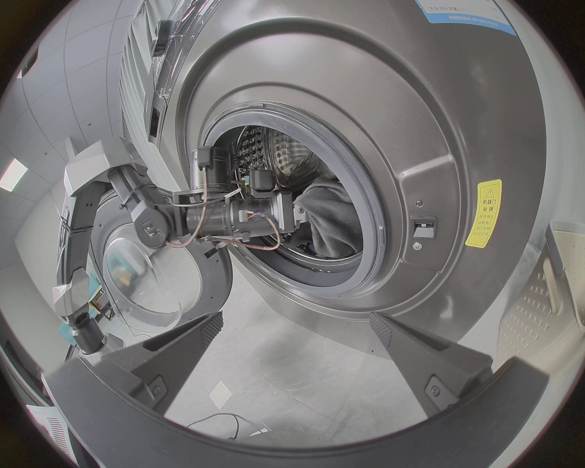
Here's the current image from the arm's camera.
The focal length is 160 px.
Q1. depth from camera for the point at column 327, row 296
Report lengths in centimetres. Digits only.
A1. 28.2

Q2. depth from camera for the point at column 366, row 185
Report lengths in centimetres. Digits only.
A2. 11.5

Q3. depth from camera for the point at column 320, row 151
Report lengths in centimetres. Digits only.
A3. 12.0

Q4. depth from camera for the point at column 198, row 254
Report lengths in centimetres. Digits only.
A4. 35.2

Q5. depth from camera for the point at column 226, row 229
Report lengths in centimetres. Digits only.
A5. 19.6

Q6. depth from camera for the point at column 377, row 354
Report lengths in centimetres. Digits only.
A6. 34.3

